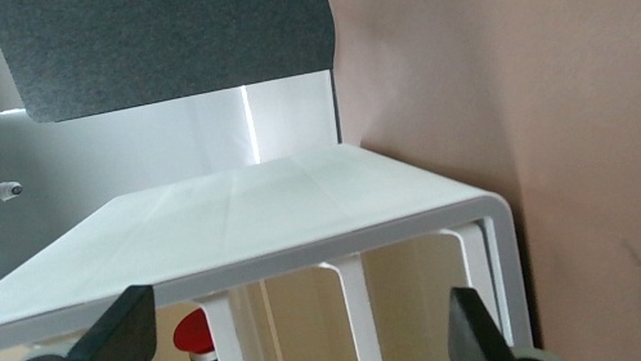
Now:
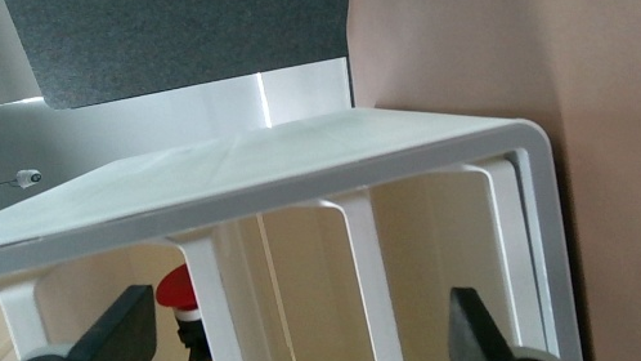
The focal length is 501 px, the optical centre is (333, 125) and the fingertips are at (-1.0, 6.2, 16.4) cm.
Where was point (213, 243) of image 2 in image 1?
[228, 300]
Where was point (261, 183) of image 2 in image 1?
[272, 252]
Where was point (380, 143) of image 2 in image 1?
[371, 210]
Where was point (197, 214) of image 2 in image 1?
[216, 279]
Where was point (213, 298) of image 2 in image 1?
[229, 348]
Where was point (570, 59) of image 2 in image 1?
[525, 144]
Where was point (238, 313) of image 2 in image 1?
[248, 357]
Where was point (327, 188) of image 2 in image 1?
[326, 254]
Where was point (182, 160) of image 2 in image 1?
[187, 207]
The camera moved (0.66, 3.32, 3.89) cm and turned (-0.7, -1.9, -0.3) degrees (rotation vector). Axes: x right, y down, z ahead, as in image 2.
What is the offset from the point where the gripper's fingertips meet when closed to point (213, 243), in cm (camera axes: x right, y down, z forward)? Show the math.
Same point in image 1: (228, 300)
Lens distortion: small
Without the rotation = (228, 300) rotated by (0.7, 1.9, 0.3) degrees = (245, 292)
Shift in y = 292 − 243 = 49 px
Pixels from centre = 292 − 125 = 167 px
Depth = (focal length × move down − pixels from centre × move ahead) / shift = (501 × 3.32 − 167 × 3.89) / 49 = (1663.32 − 649.63) / 49 = 1013.69 / 49 = 20.7 cm
Right of the camera = (x − centre x) × depth / focal length = (213 − 333) × 20.7 / 501 = -5.0 cm
Down from the camera = (y − centre y) × depth / focal length = (243 − 125) × 20.7 / 501 = 4.9 cm
Offset = (right, down, depth) − fingertips = (-5.0, 4.9, 20.7) − (-1.0, 6.2, 16.4) = (-4.0, -1.3, 4.3) cm
Between the fingers? no
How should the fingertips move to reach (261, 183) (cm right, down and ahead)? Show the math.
Same point in image 1: (272, 252)
Lens distortion: small
Without the rotation = (272, 252) rotated by (0.7, 1.9, 0.3) degrees = (288, 245)
Shift in y = 245 − 183 = 62 px
Pixels from centre = 245 − 125 = 120 px
Depth = (focal length × move down − pixels from centre × move ahead) / shift = (501 × 3.32 − 120 × 3.89) / 62 = (1663.32 − 466.8) / 62 = 1196.52 / 62 = 19.3 cm
Right of the camera = (x − centre x) × depth / focal length = (261 − 333) × 19.3 / 501 = -2.8 cm
Down from the camera = (y − centre y) × depth / focal length = (183 − 125) × 19.3 / 501 = 2.2 cm
Offset = (right, down, depth) − fingertips = (-2.8, 2.2, 19.3) − (-1.0, 6.2, 16.4) = (-1.8, -4.0, 2.9) cm
Between the fingers? no
